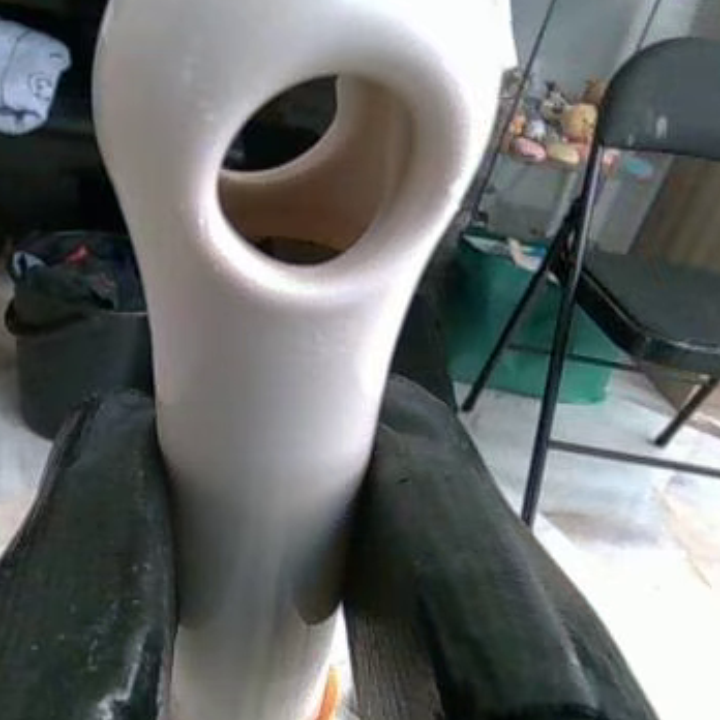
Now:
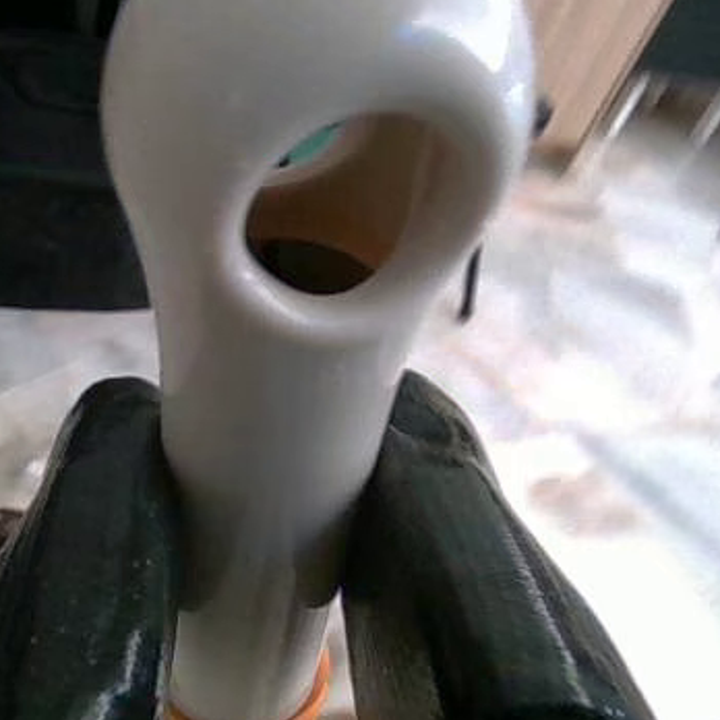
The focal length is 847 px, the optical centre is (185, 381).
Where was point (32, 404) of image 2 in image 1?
hidden
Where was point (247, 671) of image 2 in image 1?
on the gripper
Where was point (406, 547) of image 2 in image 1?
on the gripper
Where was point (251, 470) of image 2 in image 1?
on the gripper
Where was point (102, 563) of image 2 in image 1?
on the gripper
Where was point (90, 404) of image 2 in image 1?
on the gripper
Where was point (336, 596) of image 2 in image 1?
on the gripper
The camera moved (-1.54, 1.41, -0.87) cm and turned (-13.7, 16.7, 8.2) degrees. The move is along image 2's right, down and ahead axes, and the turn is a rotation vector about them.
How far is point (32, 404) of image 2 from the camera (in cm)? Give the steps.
Match in image 1: hidden, so can't triangulate
Depth by eye ≈ 115.4 cm
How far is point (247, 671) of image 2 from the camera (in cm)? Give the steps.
Match in image 1: it moves with the camera, so can't triangulate
Depth by eye ≈ 9.8 cm
